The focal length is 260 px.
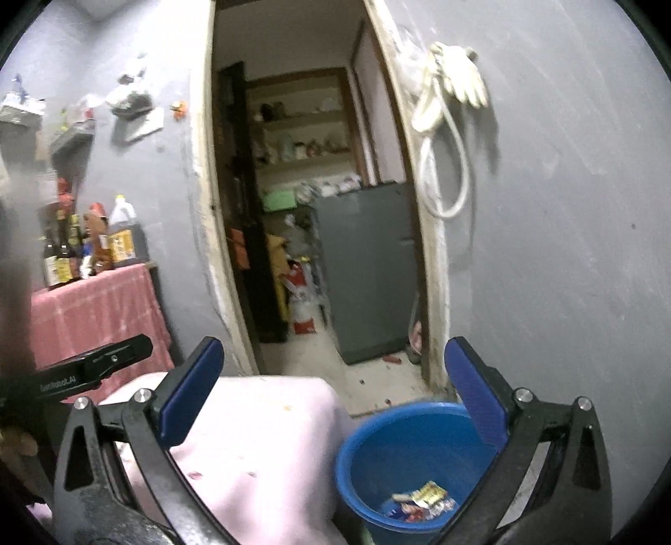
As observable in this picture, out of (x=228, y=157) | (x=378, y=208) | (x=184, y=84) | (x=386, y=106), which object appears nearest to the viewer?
(x=184, y=84)

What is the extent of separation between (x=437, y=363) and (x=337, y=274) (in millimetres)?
574

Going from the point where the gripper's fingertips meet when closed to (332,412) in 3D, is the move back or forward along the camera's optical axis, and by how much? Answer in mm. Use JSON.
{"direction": "forward", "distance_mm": 209}

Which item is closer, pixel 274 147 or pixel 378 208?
pixel 378 208

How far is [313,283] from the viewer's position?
1748mm

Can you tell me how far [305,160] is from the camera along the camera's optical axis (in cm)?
192.5

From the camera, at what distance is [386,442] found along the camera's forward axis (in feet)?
1.26

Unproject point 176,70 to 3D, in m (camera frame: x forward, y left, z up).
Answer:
(0.603, 0.563, 0.717)

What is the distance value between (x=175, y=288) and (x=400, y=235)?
95.8 centimetres

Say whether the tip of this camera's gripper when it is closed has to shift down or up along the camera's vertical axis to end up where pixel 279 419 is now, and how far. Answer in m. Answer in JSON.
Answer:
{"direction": "down", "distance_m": 0.169}

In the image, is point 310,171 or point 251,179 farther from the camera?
point 310,171

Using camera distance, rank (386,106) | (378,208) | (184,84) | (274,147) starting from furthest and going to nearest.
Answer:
(274,147), (386,106), (378,208), (184,84)

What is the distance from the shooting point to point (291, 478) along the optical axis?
0.20 meters

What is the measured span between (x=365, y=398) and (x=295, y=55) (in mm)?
2419

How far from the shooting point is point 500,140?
0.49 meters

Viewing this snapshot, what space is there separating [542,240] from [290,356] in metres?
1.38

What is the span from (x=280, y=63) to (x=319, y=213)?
1616mm

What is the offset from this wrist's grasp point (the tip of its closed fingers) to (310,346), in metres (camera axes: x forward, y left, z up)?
(1.417, 0.131, -0.452)

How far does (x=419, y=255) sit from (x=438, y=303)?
0.615 feet

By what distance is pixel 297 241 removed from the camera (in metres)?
1.77

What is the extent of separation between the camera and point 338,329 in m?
1.20

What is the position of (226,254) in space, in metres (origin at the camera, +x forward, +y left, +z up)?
(0.789, 0.340, 0.042)

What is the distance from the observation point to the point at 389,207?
3.707 ft

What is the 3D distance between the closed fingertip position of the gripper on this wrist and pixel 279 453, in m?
0.22

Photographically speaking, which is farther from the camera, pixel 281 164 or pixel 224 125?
pixel 281 164

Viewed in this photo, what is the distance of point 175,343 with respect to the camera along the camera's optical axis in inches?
30.35

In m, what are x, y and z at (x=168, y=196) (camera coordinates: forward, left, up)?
(0.693, 0.525, 0.229)
